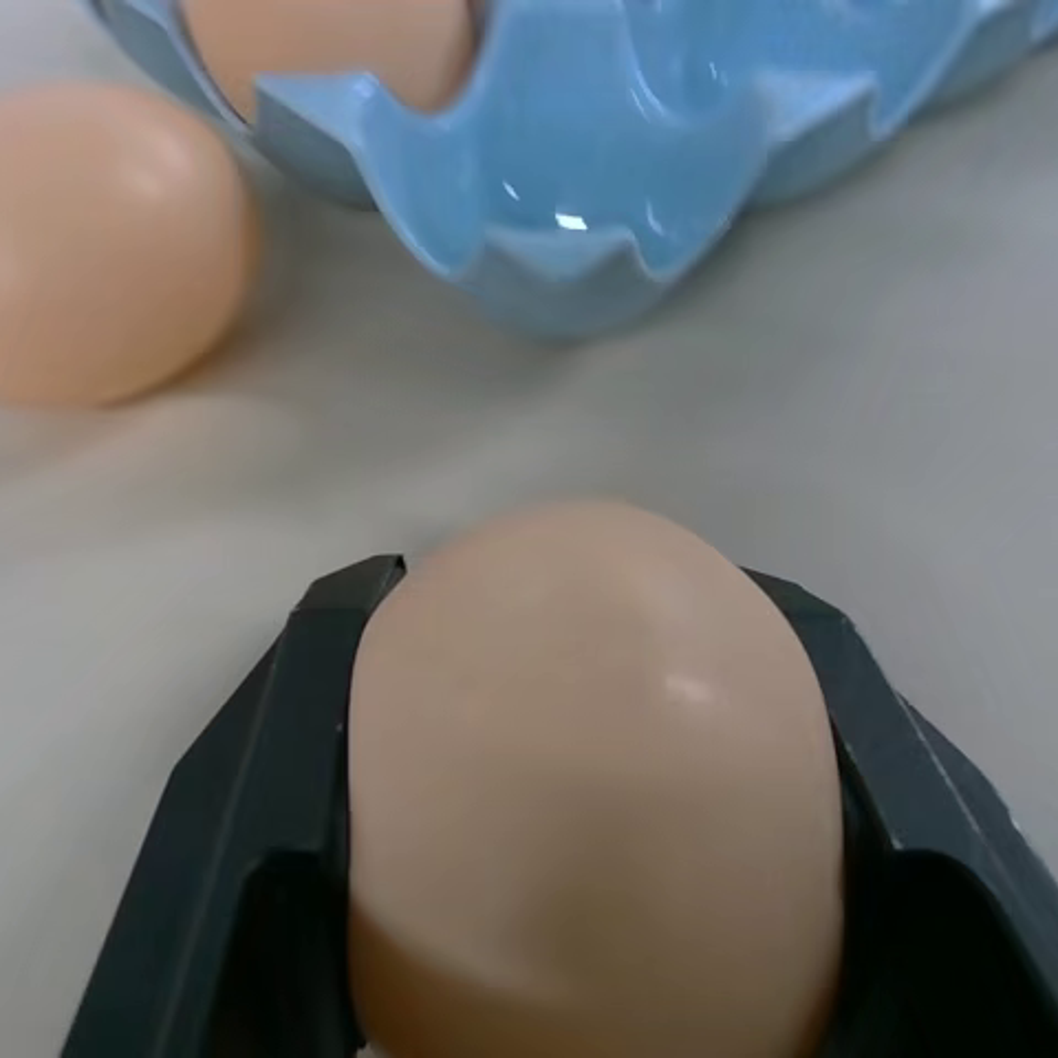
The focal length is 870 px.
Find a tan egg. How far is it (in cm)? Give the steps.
Position in the image: (596, 761)
Opposite edges: (351, 780), (838, 780)
Span in the image = 838 - 351 = 487 px
Actual span ~ 3.5 cm
Distance = focal length * actual span / span in the image = 870 * 3.5 / 487 = 6.3 cm
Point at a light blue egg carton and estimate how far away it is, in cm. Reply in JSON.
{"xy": [605, 144], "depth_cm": 12.6}
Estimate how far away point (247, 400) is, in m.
0.122
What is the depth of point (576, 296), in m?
0.113
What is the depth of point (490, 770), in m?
0.061
